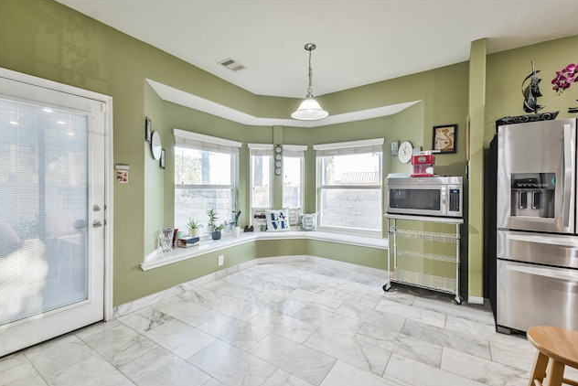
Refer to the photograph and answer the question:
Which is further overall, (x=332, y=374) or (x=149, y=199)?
(x=149, y=199)

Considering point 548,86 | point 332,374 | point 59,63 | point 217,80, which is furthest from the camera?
point 217,80

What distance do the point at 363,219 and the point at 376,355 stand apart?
2629 millimetres

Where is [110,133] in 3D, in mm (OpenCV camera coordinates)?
(-1761, -590, 2486)

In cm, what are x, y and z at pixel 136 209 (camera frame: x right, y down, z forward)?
(-163, 17, 271)

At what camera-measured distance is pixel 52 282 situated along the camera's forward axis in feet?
7.08

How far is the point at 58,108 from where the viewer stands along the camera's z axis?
217 centimetres

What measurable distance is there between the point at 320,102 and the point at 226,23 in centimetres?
216

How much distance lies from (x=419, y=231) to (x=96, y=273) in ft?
12.2

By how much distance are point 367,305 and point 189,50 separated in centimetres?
355

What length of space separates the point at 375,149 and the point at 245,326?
3.30 metres

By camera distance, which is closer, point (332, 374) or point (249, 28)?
point (332, 374)

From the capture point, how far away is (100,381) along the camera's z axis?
1710mm

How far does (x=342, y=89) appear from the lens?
3.98m

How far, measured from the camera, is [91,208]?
93.5 inches

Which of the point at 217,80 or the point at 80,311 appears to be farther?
the point at 217,80

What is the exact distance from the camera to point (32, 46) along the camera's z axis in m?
2.01

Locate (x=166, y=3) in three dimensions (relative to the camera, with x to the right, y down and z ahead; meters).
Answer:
(-1.04, -1.62, 2.16)

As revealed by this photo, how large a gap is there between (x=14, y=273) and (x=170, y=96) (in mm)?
2403

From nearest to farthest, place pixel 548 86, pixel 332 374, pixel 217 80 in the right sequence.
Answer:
pixel 332 374, pixel 548 86, pixel 217 80

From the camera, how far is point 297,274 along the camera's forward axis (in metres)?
3.86

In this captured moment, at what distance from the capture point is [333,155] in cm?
469

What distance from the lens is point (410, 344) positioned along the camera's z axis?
215 cm
